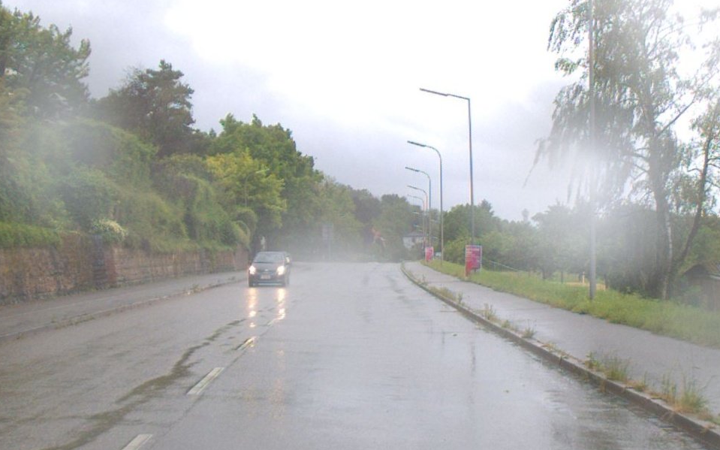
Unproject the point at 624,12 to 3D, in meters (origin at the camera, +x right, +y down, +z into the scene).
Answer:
(10.56, -8.08, 48.30)

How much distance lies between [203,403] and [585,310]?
15895 millimetres

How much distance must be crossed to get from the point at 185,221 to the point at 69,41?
1694 centimetres

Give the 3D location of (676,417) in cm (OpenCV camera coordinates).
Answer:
(293, 169, 1110)

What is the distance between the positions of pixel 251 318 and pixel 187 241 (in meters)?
39.6

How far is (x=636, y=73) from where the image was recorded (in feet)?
154

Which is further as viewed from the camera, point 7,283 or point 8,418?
point 7,283

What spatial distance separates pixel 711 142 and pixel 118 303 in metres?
28.2

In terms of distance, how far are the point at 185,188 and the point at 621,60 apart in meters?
27.9

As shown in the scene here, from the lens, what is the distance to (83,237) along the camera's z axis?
41792 millimetres

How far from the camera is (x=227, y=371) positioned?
15420 millimetres

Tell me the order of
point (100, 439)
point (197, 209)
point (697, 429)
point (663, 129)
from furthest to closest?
point (197, 209) → point (663, 129) → point (697, 429) → point (100, 439)

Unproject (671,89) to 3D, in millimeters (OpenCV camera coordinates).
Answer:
(12441, -5166, 48130)

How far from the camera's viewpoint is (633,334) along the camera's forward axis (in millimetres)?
19635

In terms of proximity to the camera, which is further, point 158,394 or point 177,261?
point 177,261

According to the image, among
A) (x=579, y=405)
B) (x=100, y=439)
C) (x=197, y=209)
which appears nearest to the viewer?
(x=100, y=439)

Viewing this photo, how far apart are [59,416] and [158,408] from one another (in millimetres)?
1031

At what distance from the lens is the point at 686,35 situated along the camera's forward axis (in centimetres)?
5083

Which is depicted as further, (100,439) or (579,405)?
(579,405)

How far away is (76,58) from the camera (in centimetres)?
6065

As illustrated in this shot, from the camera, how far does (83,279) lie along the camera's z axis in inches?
1620

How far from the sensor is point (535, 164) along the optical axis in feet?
169

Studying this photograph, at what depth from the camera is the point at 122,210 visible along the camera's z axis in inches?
2073
